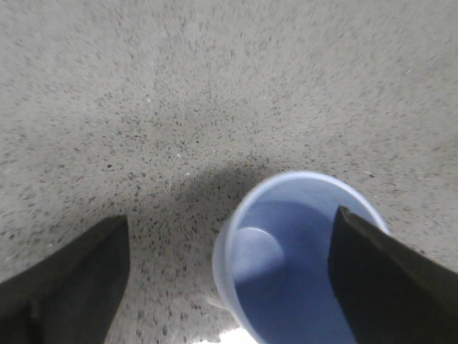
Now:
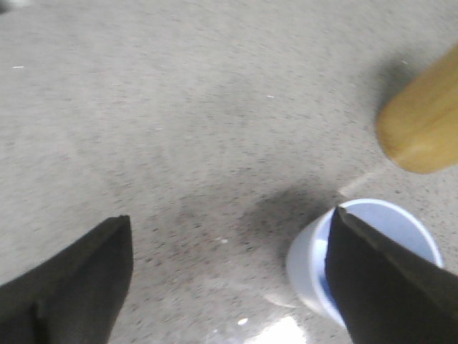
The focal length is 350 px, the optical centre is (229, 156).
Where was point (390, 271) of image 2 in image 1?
on the gripper
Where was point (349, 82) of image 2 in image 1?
out of view
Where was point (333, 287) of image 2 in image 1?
on the gripper
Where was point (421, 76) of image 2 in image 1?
out of view
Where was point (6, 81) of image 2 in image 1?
out of view
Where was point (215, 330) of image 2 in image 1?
hidden
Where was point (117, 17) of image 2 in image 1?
out of view
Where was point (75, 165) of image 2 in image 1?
[244, 62]
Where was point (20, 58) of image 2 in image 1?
out of view
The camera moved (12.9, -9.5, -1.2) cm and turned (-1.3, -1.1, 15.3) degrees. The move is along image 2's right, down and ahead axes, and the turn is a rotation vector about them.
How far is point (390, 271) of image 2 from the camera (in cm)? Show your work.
In image 1: it moves with the camera, so can't triangulate
Depth ≈ 8.0 cm
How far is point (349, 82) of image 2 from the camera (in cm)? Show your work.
In image 1: out of view, so can't triangulate
Depth ≈ 36.1 cm
